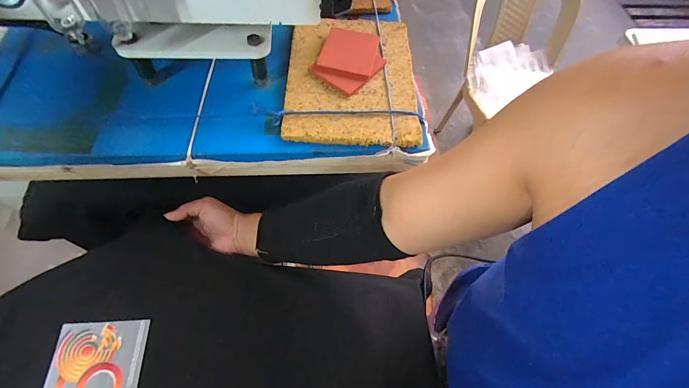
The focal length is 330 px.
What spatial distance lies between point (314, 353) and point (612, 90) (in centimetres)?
44.8

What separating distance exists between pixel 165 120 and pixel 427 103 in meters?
1.79

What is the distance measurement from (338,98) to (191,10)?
20.6 centimetres

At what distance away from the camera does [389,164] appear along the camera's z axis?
0.47 meters

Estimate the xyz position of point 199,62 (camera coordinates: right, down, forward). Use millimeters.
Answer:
(-198, -180, 455)

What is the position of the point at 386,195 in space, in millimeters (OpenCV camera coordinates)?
(44, 1, 349)

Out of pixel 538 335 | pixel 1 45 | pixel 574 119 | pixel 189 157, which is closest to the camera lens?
pixel 574 119

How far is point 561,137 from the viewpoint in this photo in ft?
0.68

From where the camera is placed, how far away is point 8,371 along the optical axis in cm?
41.4

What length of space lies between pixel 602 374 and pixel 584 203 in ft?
0.34

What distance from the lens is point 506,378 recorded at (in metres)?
0.30

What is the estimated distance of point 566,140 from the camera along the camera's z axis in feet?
0.68

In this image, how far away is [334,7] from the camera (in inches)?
16.40

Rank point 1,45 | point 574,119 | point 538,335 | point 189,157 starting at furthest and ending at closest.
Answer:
1. point 1,45
2. point 189,157
3. point 538,335
4. point 574,119

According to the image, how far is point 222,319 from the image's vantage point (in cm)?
46.4

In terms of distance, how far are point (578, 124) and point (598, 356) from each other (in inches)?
5.53

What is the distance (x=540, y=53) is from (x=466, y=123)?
1.875 feet

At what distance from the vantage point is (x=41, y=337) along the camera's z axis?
1.398 ft

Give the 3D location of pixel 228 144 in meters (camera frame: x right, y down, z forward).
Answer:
(-0.152, -0.065, 0.438)

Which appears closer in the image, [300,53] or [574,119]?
[574,119]

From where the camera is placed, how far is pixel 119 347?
422mm

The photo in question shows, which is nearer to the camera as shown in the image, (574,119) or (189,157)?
(574,119)
